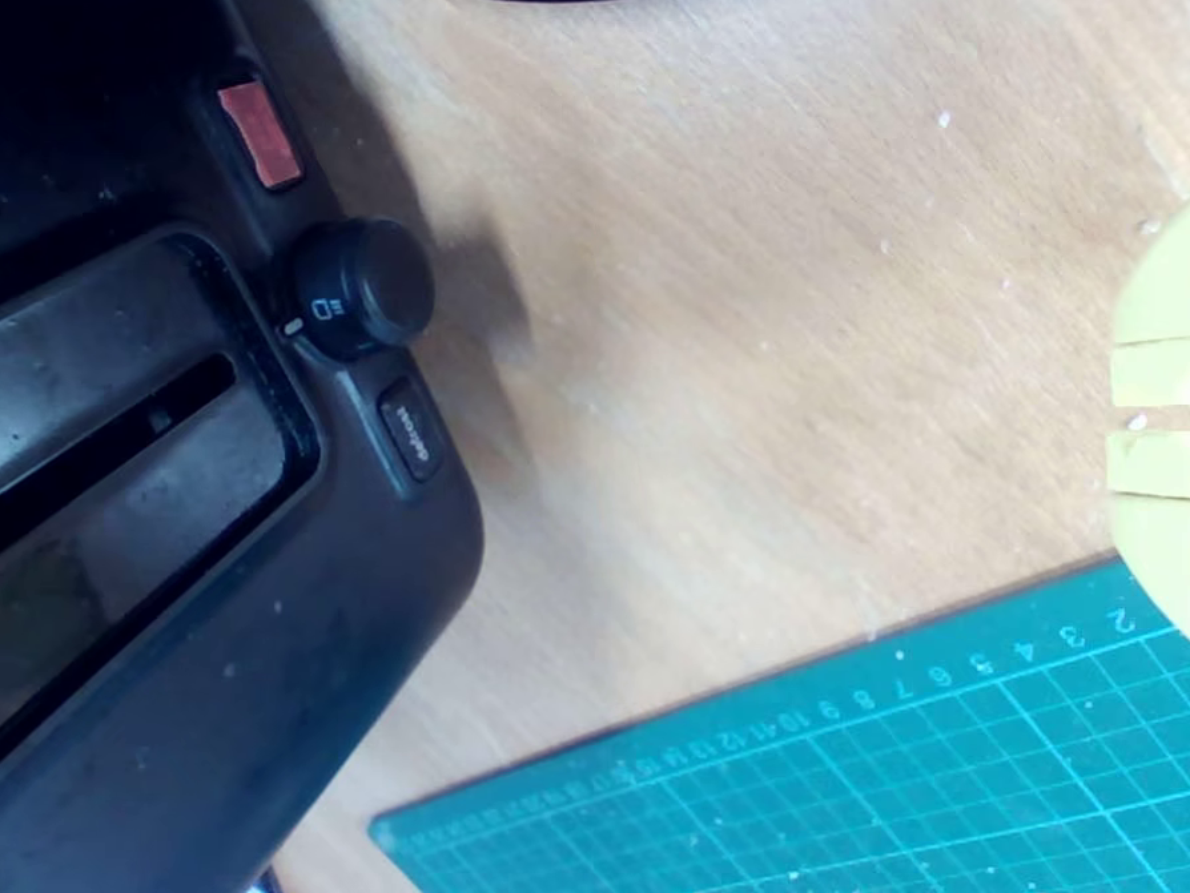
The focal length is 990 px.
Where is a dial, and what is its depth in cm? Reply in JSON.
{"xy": [356, 289], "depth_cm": 24.3}
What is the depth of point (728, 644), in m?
0.341
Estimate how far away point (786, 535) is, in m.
0.308
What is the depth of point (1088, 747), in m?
0.296
